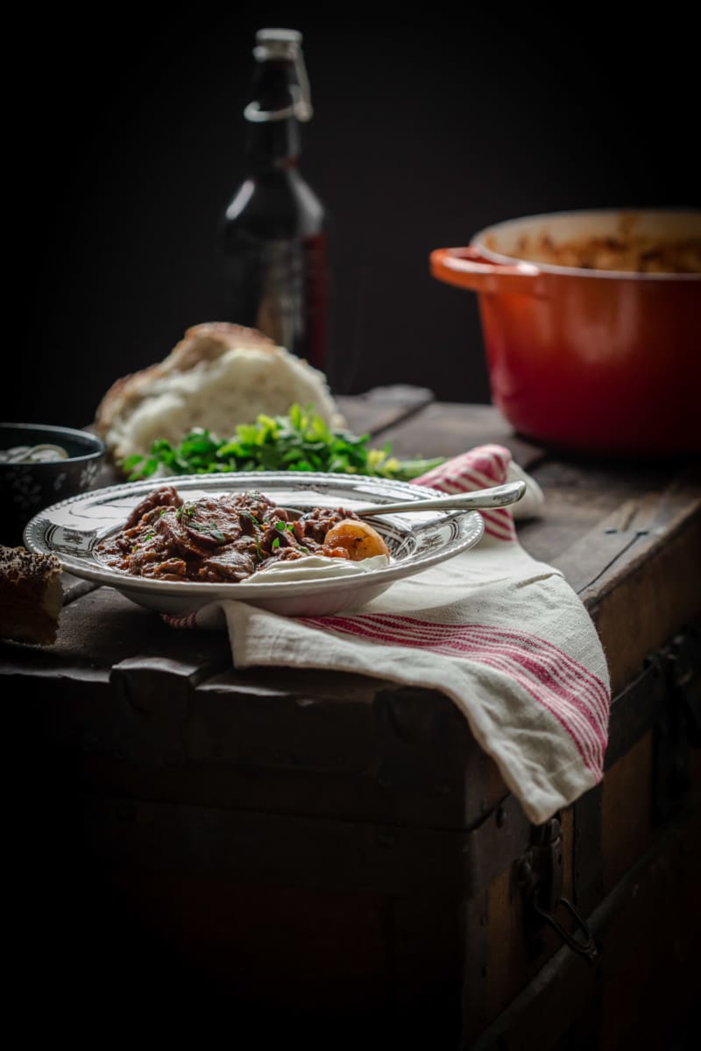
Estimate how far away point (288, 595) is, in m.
1.319
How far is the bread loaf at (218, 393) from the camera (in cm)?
166.4
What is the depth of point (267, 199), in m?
1.784
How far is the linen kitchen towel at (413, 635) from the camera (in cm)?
125.0
